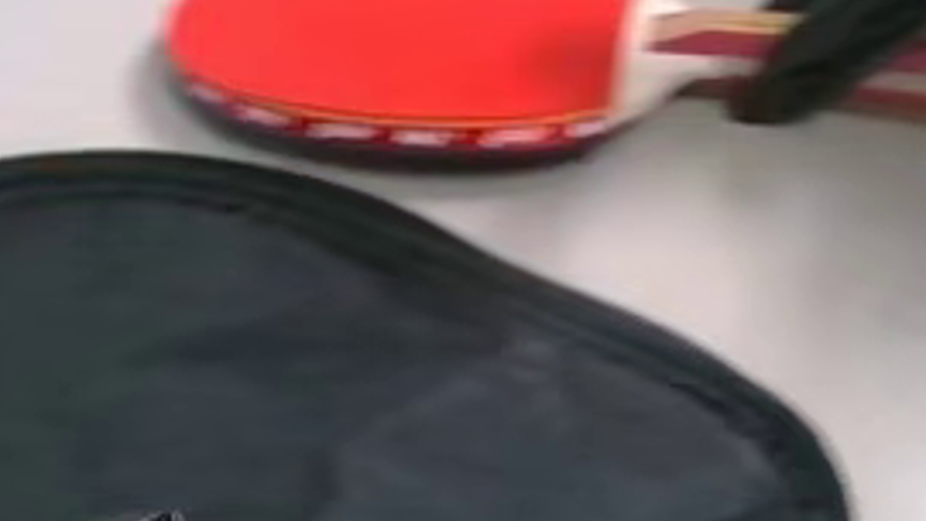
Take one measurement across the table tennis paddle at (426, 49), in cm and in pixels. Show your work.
True size ≈ 18.0 cm
Edges: (166, 49), (766, 49)
Size in the image = 766 − 166 = 600 px
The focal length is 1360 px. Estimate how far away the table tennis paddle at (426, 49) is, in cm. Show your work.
Distance = focal length × true size / size in the image = 1360 × 18.0 / 600 = 40.8 cm
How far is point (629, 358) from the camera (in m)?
0.324
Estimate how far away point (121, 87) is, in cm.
41.7
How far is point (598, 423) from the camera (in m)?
0.309
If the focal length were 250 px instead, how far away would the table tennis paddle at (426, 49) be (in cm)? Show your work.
Distance = focal length × true size / size in the image = 250 × 18.0 / 600 = 7.5 cm
